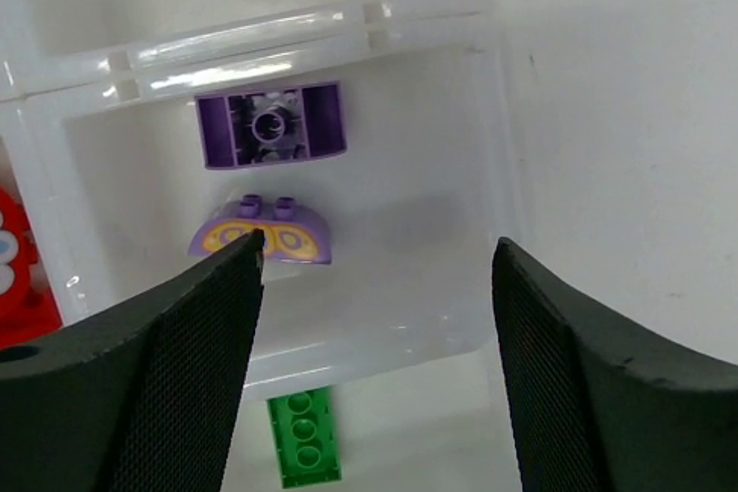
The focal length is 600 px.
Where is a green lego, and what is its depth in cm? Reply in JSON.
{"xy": [304, 433], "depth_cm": 30.9}
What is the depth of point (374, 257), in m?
0.303
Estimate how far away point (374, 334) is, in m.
0.232
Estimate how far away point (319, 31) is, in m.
0.207
